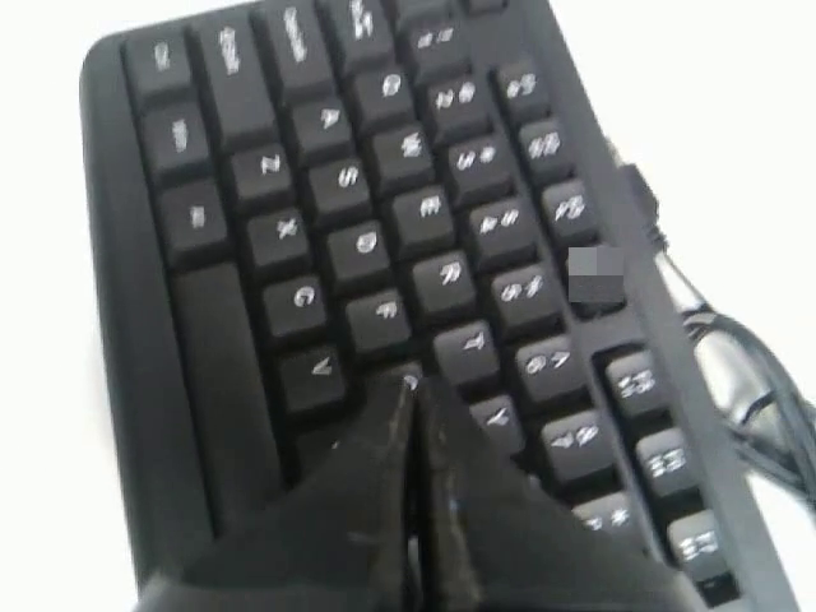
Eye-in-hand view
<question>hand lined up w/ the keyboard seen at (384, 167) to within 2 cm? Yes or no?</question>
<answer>No</answer>
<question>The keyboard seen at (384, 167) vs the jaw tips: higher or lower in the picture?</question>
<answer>Higher</answer>
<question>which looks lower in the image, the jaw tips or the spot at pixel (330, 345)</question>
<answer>The jaw tips</answer>
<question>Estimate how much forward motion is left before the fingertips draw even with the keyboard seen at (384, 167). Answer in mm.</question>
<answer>Roughly 67 mm</answer>
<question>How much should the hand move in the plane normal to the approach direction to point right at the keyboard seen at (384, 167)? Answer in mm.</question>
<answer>Left by 7 mm, up by 43 mm</answer>
